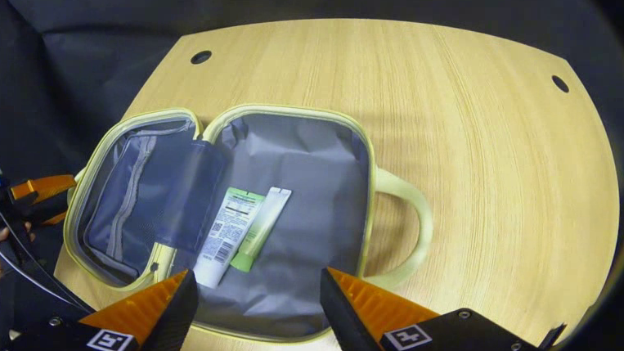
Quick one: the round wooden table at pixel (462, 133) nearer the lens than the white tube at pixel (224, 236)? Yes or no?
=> No.
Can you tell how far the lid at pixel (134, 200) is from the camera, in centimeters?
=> I'd say 35.0 centimeters.
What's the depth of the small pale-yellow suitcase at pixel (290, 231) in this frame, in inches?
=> It's roughly 12.9 inches from the lens.
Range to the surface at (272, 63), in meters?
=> The surface at (272, 63) sits about 0.507 meters away.
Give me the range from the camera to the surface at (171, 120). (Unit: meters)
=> Maybe 0.385 meters.
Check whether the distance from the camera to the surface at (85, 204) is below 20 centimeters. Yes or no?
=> No.
